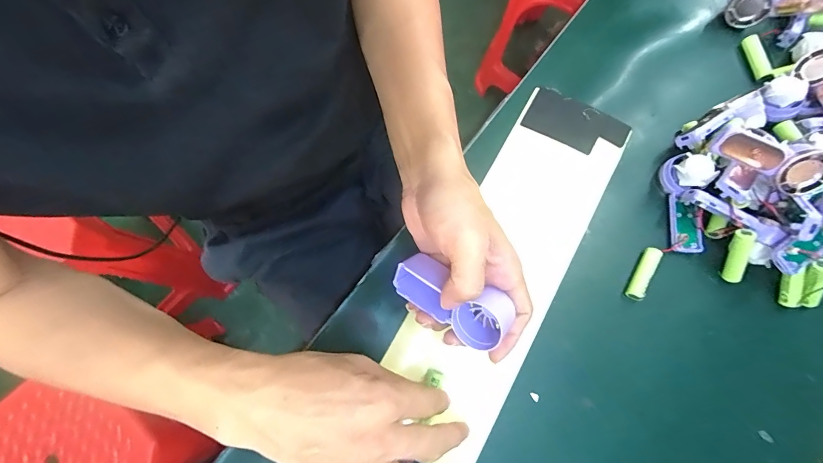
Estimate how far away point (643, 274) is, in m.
0.34
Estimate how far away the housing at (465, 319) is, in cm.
29.2
